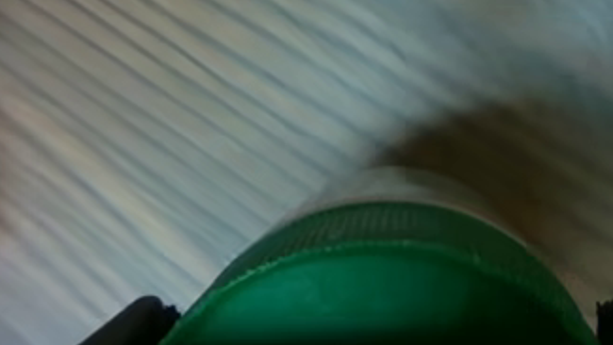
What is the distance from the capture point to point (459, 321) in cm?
6.9

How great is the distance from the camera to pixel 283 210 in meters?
0.194

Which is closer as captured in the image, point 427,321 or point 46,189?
point 427,321

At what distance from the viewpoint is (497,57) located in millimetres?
163

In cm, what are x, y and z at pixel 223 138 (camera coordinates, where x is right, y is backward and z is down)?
(-2.5, -19.4, -1.1)

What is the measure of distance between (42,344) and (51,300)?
1.7 cm

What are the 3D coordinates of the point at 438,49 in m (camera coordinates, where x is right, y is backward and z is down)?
(0.037, -0.168, -0.035)

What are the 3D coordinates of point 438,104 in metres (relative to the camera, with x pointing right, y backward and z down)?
(0.038, -0.172, -0.019)

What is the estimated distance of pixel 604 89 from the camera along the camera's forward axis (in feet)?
0.514

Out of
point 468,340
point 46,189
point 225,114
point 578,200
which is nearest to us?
point 468,340

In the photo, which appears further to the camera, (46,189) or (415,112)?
(46,189)

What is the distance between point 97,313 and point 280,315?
16.8cm

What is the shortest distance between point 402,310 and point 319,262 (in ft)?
0.035

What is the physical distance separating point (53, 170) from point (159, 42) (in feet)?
0.190

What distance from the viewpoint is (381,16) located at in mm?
170

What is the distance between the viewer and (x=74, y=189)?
214 mm

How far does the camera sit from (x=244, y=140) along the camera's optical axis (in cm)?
19.2

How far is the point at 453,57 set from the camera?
0.167 metres

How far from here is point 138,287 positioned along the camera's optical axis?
21.6 centimetres

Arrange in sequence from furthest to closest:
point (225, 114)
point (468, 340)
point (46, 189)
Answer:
point (46, 189), point (225, 114), point (468, 340)

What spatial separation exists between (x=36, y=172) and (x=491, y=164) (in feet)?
0.484

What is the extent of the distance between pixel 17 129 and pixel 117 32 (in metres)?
0.049

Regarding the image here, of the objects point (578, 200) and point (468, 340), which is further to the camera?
point (578, 200)
